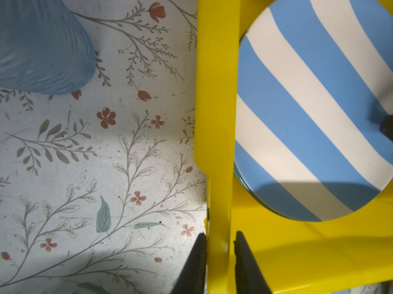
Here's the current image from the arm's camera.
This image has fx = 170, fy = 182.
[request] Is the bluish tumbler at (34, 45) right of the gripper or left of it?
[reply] It's left for the bluish tumbler at (34, 45).
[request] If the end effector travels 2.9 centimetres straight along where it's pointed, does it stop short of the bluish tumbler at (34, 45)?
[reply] Yes
